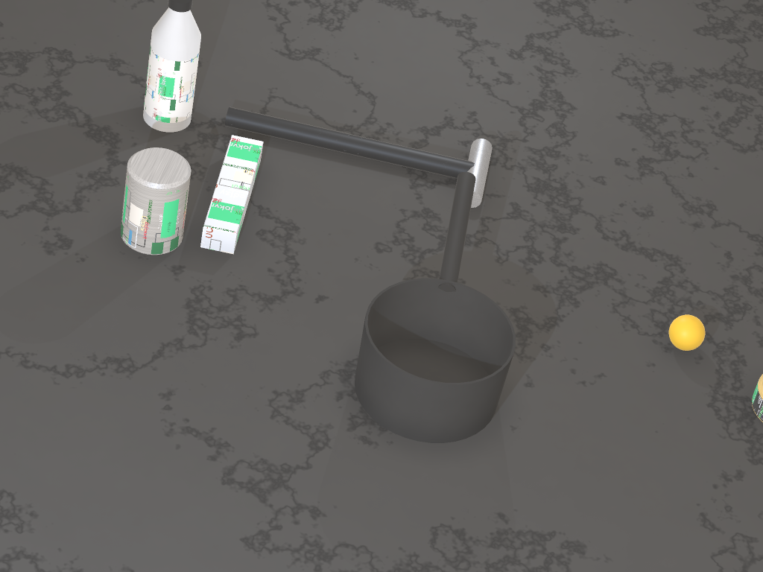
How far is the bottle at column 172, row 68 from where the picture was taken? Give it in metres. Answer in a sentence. I'd estimate 2.67 m.
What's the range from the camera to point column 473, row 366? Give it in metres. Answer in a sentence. That's 2.51 m.
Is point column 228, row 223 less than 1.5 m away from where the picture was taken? No.
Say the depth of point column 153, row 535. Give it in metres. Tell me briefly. Depth: 2.25 m.
